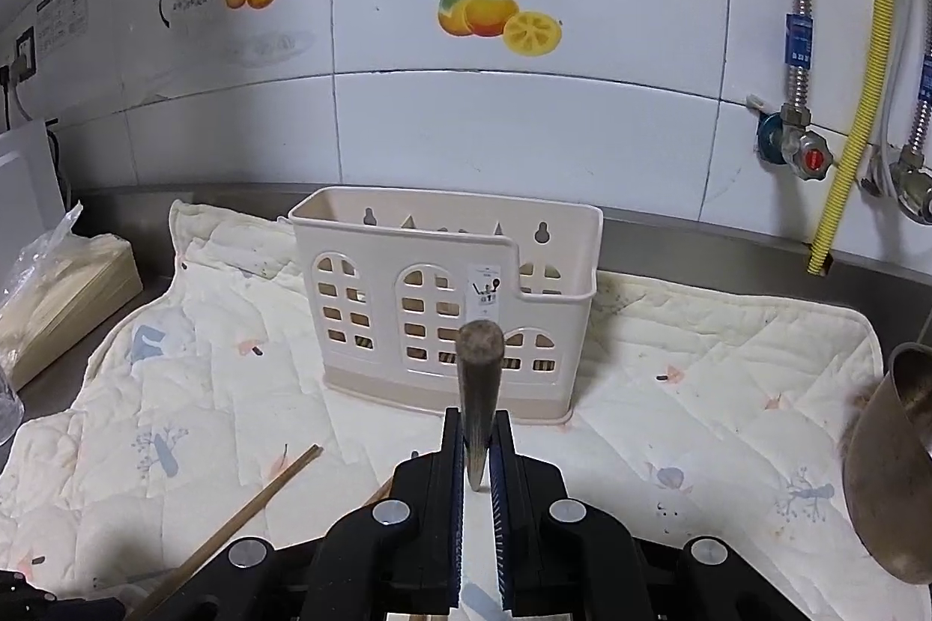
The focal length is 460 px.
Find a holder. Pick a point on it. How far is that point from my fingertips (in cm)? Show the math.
Where the fingertips would meet: pixel (473, 435), depth ≈ 12.9 cm
Holder: pixel (440, 293), depth ≈ 27.2 cm
Ahead = object depth − fingertip depth = 27.2 − 12.9 = 14.3 cm
Right of the fingertips ≈ -1.9 cm
Down from the fingertips ≈ -4.5 cm
Straight-line distance = √(ahead² + right² + down²) = √(14.3² + (-1.9)² + (-4.5)²) = 15.1 cm
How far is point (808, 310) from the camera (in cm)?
33.5
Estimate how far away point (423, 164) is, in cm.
39.6
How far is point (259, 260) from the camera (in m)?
0.424
